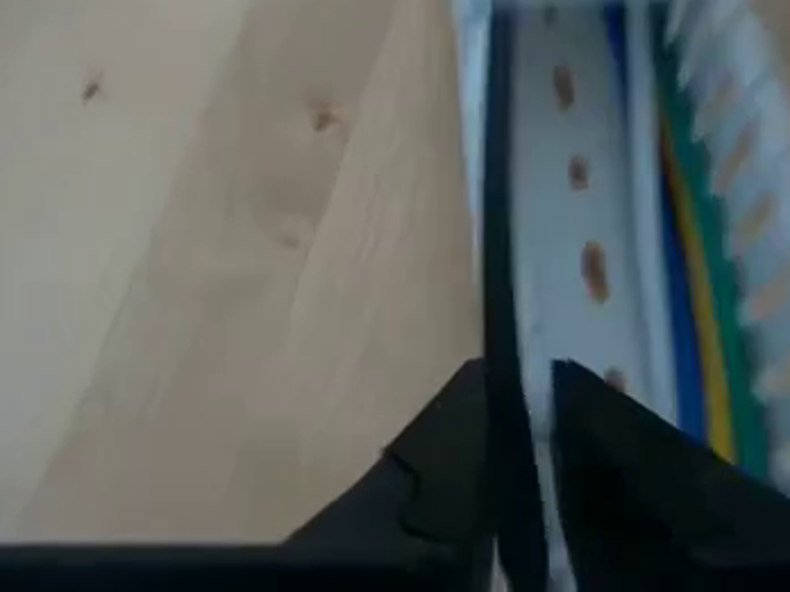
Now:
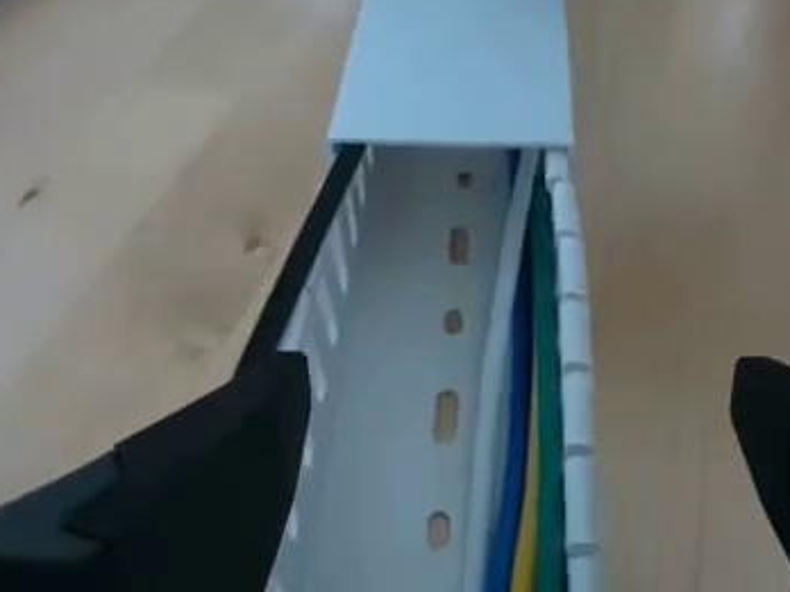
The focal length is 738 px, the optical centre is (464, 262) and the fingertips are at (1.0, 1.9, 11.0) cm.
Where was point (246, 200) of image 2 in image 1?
[307, 71]
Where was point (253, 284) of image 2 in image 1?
[332, 164]
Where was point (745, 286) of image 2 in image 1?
out of view
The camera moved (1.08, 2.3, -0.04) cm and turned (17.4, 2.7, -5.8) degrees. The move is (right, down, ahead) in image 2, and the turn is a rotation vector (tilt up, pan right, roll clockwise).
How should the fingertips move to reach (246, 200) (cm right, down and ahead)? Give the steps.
Same point in image 1: (307, 71)
Lens distortion: small
Corrected for the turn = (307, 71) rotated by (-17.4, -2.7, 5.8) degrees = (285, 282)
Disparity in y = 282 - 200 = 82 px
Pixels from centre = 282 - 262 = 20 px
Depth = (focal length · move down - pixels from centre · move ahead) / disparity = (738 · 2.3 - 20 · (-0.04)) / 82 = (1697.4 - (-0.8)) / 82 = 1698.2 / 82 = 20.7 cm
Right of the camera = (x - centre x) · depth / focal length = (246 - 464) · 20.7 / 738 = -6.1 cm
Down from the camera = (y - centre y) · depth / focal length = (200 - 262) · 20.7 / 738 = -1.7 cm
From the fingertips = (right, down, depth) - fingertips = (-6.1, -1.7, 20.7) - (1.0, 1.9, 11.0) = (-7.1, -3.6, 9.7) cm
Between the fingers? no
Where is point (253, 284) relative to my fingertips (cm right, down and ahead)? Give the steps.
Same point in image 1: (332, 164)
Lens distortion: small
Corrected for the turn = (332, 164) rotated by (-17.4, -2.7, 5.8) degrees = (294, 375)
Disparity in y = 375 - 284 = 91 px
Pixels from centre = 375 - 262 = 113 px
Depth = (focal length · move down - pixels from centre · move ahead) / disparity = (738 · 2.3 - 113 · (-0.04)) / 91 = (1697.4 - (-4.52)) / 91 = 1701.92 / 91 = 18.7 cm
Right of the camera = (x - centre x) · depth / focal length = (253 - 464) · 18.7 / 738 = -5.3 cm
Down from the camera = (y - centre y) · depth / focal length = (284 - 262) · 18.7 / 738 = 0.6 cm
From the fingertips = (right, down, depth) - fingertips = (-5.3, 0.6, 18.7) - (1.0, 1.9, 11.0) = (-6.3, -1.3, 7.7) cm
Between the fingers? no
